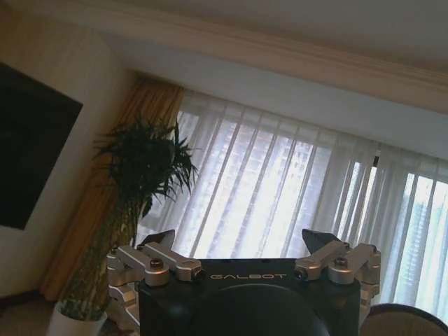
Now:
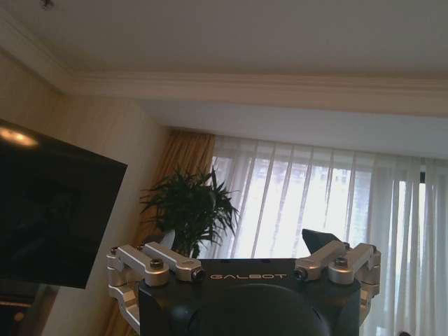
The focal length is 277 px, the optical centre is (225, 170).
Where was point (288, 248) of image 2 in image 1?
[241, 213]
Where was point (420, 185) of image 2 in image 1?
[372, 168]
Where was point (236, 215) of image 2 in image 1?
[195, 174]
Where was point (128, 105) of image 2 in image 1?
[90, 36]
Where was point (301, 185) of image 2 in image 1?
[264, 152]
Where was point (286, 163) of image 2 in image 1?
[253, 129]
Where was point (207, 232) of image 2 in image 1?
[162, 186]
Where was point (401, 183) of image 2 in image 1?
[356, 164]
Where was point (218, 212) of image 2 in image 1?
[176, 168]
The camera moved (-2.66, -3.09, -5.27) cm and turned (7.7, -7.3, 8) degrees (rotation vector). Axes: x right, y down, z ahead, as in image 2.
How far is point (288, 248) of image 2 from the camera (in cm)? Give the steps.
In image 1: (241, 213)
Lens distortion: small
Without the rotation = (241, 213) rotated by (-7.7, 7.3, -8) degrees = (287, 248)
Disparity in x = 287 - 288 = -1 px, too small to triangulate
Depth ~ 246.5 cm
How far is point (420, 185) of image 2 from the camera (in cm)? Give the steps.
In image 1: (372, 168)
Lens distortion: small
Without the rotation = (372, 168) rotated by (-7.7, 7.3, -8) degrees = (422, 182)
Disparity in y = 182 - 185 = -3 px, too small to triangulate
Depth ~ 239.0 cm
